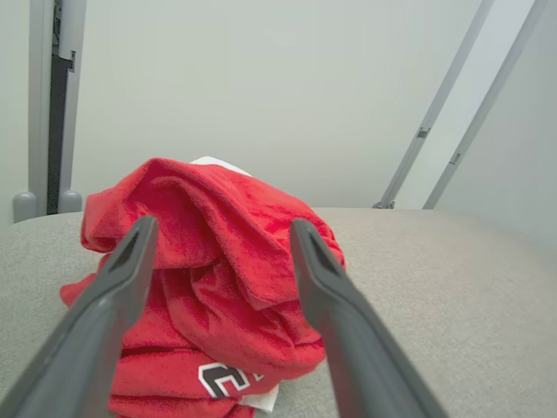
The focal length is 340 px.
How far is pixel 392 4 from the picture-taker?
2.726 ft

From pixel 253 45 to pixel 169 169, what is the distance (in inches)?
23.49

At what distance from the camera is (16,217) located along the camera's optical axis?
56.3cm

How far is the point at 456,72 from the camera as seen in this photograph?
1105 mm

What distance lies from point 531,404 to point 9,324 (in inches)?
17.83

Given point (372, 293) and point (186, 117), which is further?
point (186, 117)

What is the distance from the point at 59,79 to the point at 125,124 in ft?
0.438

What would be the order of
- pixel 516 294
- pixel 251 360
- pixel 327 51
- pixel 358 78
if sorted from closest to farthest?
1. pixel 251 360
2. pixel 516 294
3. pixel 327 51
4. pixel 358 78

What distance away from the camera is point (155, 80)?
1.964ft

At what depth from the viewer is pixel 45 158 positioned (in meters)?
0.552

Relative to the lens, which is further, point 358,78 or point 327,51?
point 358,78

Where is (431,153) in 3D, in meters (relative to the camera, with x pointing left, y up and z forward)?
(-0.500, 0.186, 1.198)

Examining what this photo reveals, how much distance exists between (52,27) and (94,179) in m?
0.275

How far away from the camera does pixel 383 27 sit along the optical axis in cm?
85.3

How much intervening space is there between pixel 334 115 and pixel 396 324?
2.199 feet

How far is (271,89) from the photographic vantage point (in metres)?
0.760

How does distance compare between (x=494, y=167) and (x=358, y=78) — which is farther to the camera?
(x=494, y=167)

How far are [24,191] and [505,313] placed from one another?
76.9 cm

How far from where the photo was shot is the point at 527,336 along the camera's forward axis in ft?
1.407

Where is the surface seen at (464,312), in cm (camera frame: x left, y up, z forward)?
(-21.5, -12.1, 42.2)

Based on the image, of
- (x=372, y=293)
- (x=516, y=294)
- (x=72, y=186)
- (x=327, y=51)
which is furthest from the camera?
(x=327, y=51)

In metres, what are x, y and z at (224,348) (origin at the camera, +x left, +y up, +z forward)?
(0.030, -0.078, 0.185)

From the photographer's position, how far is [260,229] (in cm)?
17.4
